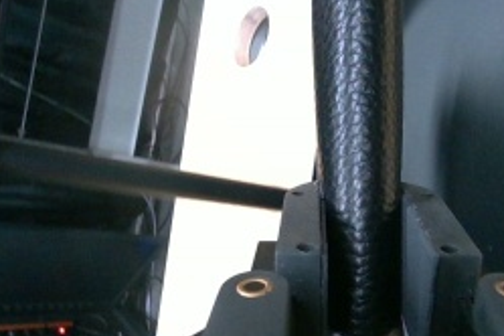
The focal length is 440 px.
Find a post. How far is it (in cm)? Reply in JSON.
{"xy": [130, 179], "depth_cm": 15.9}
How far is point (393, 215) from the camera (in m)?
0.094
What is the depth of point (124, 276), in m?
1.563
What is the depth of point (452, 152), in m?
0.206
